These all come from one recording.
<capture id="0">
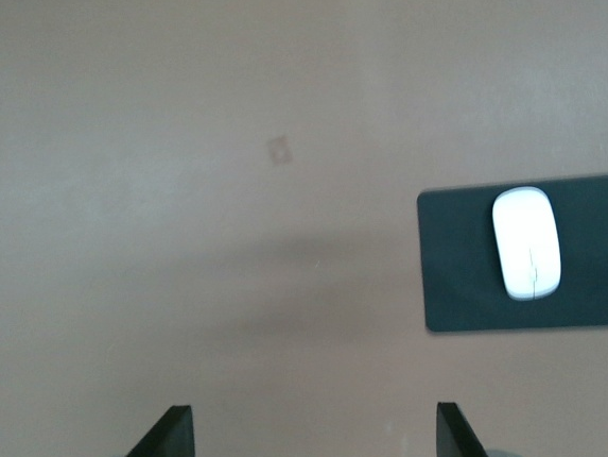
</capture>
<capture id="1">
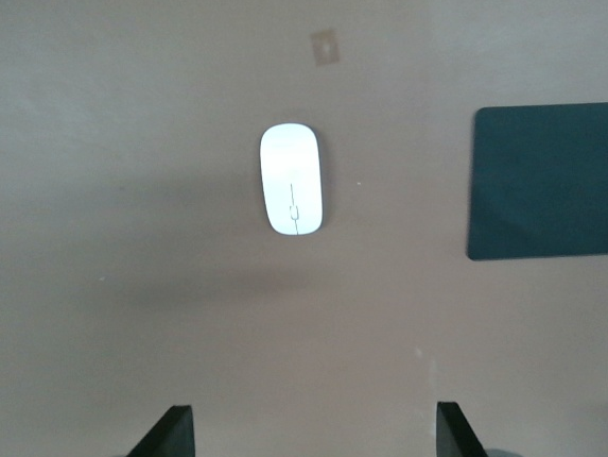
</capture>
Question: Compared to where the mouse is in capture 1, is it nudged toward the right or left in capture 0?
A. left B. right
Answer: B

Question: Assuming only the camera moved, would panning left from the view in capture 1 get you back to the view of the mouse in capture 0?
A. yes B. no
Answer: A

